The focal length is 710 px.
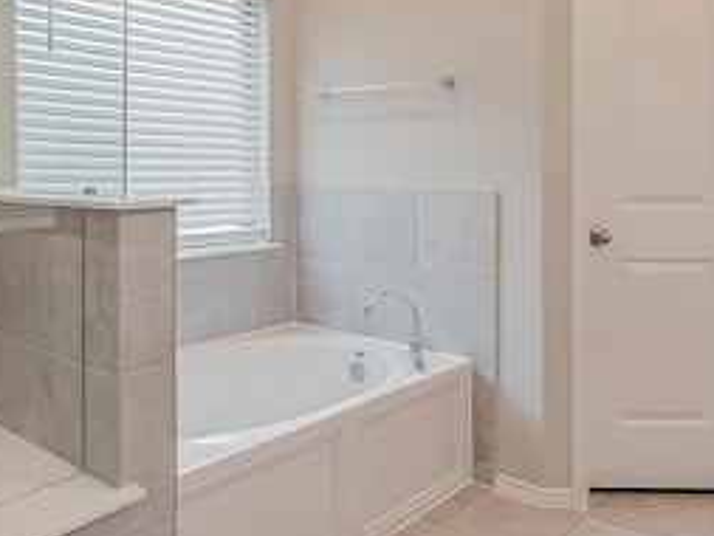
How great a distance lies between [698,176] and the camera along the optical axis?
2603 mm

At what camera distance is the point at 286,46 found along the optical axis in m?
3.06

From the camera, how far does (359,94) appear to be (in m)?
2.90

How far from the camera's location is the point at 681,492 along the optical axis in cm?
279

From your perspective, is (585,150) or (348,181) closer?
(585,150)

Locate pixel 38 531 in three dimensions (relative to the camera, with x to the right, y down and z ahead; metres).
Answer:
(-0.60, 0.48, 1.32)

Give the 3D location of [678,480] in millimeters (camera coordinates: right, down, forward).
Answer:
(1058, 689, 2765)

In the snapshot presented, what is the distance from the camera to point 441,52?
104 inches

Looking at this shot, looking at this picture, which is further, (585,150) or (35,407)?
(585,150)

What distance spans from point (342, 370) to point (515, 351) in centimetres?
64

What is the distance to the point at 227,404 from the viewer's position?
8.88ft

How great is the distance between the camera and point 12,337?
167cm

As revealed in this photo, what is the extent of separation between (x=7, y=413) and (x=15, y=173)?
623 mm

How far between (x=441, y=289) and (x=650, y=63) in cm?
107

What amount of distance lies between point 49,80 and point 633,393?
221 centimetres

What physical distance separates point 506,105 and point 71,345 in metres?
1.69

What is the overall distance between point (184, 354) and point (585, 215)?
149 cm

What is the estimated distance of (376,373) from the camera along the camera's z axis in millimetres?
2696

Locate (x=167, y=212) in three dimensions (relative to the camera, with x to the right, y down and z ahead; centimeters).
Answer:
(-42, -13, 150)

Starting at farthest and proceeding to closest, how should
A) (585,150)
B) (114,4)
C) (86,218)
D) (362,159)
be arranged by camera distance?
(362,159)
(585,150)
(114,4)
(86,218)

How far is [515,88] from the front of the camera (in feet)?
8.24

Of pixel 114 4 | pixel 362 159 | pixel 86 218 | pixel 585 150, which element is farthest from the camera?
pixel 362 159
